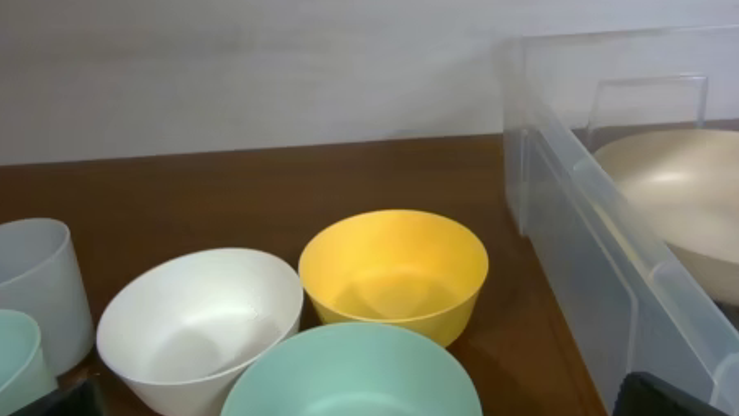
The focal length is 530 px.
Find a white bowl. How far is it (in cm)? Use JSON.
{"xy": [207, 312], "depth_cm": 36.5}
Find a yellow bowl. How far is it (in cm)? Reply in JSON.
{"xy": [395, 264], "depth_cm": 39.8}
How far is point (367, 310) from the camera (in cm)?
36.9
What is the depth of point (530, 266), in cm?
39.8
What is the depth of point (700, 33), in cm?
42.9
